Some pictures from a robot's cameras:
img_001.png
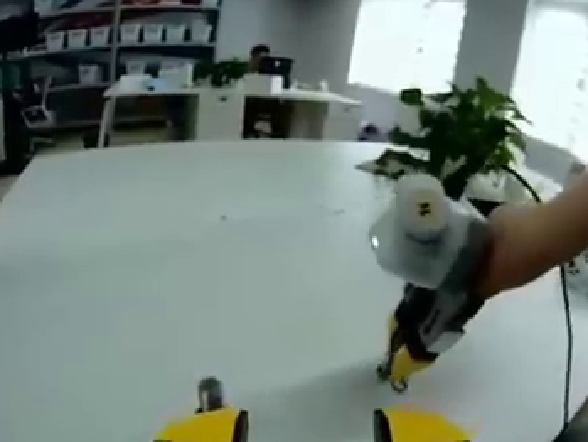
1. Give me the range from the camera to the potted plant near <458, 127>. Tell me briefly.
88cm from the camera.
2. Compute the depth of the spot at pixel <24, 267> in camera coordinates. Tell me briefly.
Close to 43cm.
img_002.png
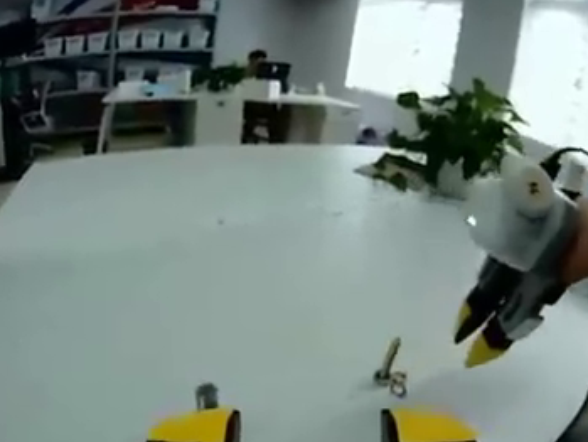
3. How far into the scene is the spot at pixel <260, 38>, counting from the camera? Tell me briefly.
About 512cm.
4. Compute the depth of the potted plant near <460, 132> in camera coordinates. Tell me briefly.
Looks like 88cm.
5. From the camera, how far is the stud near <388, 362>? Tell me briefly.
About 33cm.
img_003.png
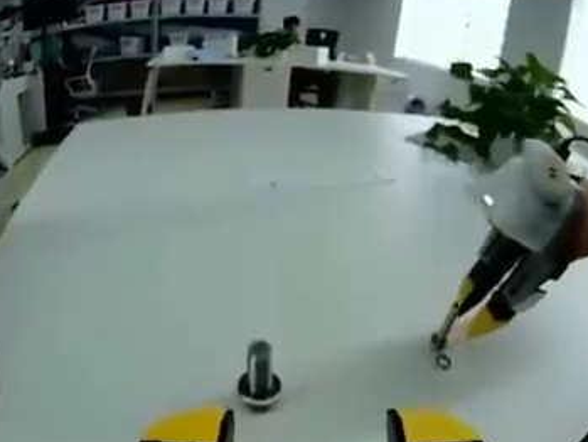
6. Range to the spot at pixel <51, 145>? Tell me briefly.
The camera is 326cm from the spot at pixel <51, 145>.
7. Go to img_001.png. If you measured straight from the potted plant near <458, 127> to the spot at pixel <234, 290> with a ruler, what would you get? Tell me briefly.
Approximately 77cm.
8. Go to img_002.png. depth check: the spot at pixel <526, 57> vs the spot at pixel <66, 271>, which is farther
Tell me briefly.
The spot at pixel <526, 57> is the more distant one.
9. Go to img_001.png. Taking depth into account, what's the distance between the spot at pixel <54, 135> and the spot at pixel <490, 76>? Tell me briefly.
Approximately 495cm.
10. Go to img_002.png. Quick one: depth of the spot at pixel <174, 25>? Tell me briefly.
About 452cm.
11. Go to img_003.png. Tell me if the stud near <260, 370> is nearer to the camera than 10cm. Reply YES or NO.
NO
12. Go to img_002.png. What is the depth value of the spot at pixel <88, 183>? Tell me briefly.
It's about 78cm away.
